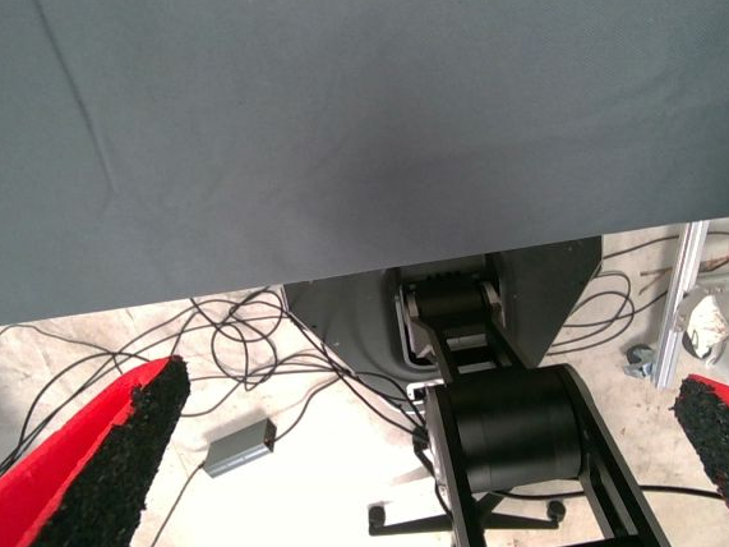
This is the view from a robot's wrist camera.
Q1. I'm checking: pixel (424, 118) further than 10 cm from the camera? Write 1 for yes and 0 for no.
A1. 1

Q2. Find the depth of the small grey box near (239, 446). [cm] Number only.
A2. 142.1

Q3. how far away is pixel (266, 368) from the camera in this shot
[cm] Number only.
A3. 133.5

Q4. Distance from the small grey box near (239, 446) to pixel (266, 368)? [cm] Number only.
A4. 26.7

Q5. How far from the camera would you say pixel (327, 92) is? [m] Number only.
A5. 0.225

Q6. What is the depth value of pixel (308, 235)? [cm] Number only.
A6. 26.0

